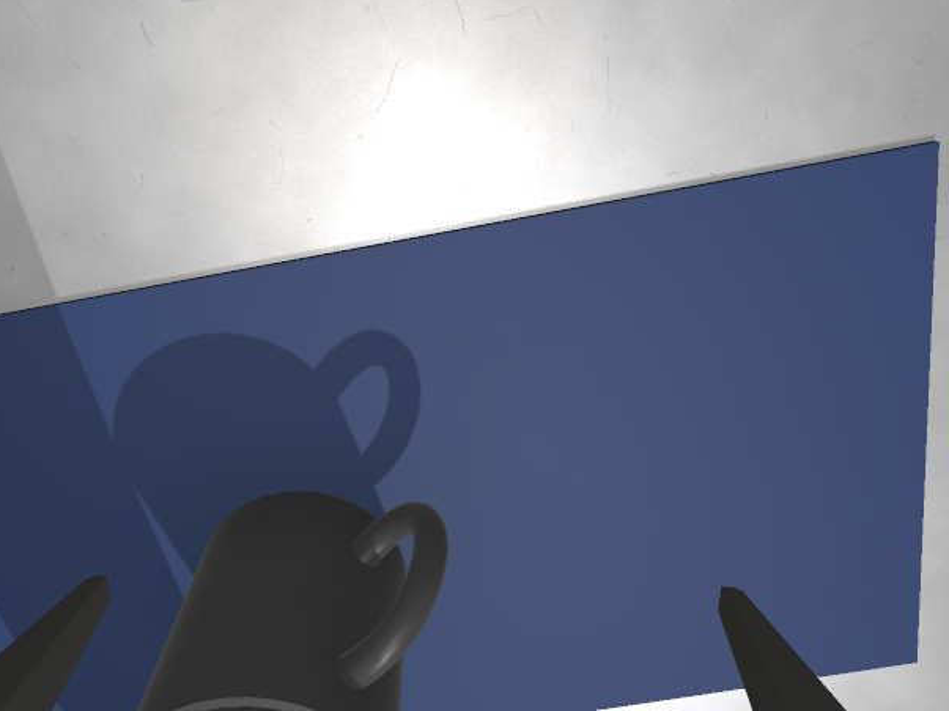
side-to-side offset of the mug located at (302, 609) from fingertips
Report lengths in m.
0.037 m to the left
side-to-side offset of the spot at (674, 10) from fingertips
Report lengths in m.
0.064 m to the right
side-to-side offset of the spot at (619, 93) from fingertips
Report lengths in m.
0.051 m to the right
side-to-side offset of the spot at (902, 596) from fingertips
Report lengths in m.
0.170 m to the right
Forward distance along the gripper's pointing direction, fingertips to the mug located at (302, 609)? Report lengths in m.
approx. 0.077 m
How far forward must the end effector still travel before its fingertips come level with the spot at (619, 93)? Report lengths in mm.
approx. 140 mm
